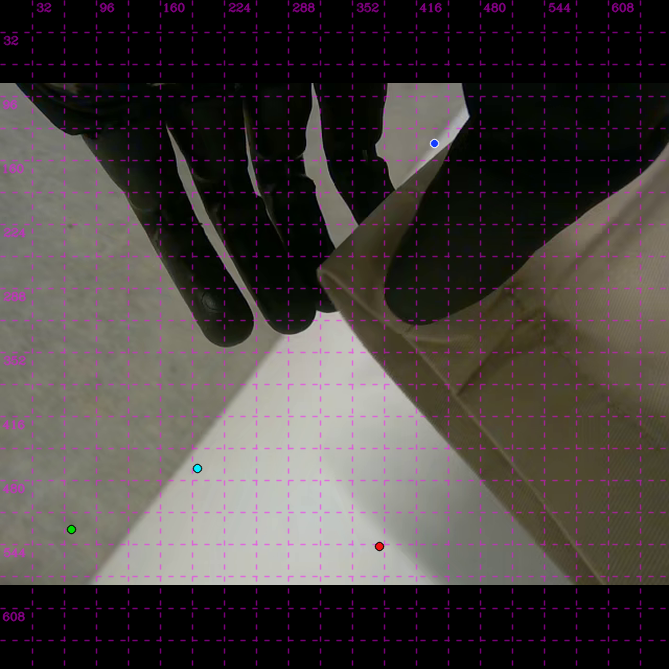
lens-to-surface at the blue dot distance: 75 centimeters
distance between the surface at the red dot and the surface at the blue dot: 71 centimeters
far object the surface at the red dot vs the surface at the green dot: the surface at the green dot
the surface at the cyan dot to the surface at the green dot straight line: 22 centimeters
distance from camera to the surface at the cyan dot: 55 centimeters
